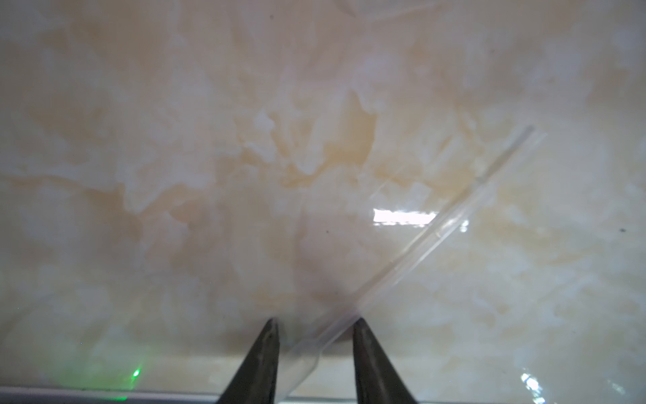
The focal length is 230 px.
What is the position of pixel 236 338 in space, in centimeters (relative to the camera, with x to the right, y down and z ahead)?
(-3.4, 5.6, 9.8)

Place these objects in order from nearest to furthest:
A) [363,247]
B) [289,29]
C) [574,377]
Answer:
1. [289,29]
2. [363,247]
3. [574,377]

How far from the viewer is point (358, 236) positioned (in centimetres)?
8.3

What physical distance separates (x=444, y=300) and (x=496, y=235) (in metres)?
0.031

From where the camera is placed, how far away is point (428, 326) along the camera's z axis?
9.7 centimetres

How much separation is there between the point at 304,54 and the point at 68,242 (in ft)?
0.340

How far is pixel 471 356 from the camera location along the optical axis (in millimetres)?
103

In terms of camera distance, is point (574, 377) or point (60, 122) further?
point (574, 377)

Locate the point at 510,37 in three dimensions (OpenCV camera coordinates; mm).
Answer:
(55, -43, 63)

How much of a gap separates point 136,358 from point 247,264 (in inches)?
2.82

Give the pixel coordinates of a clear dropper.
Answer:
[402,259]

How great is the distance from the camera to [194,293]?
0.296 ft

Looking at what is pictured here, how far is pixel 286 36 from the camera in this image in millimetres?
63

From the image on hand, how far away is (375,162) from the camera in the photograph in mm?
74

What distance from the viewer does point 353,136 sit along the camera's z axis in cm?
7.1

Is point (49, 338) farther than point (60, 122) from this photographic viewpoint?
Yes

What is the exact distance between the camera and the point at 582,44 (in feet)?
0.209
